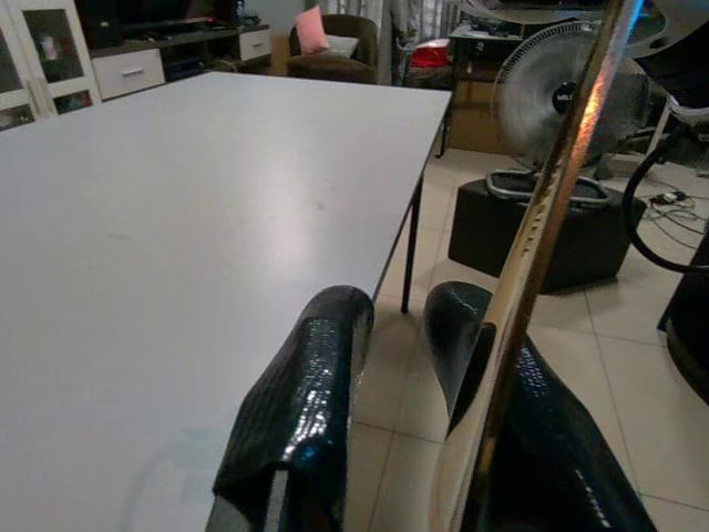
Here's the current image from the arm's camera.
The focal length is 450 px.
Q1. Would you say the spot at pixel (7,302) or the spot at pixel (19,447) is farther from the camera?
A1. The spot at pixel (7,302).

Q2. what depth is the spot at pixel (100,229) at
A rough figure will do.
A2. 472 mm.

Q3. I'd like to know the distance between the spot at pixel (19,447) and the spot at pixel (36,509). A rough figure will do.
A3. 46 mm.

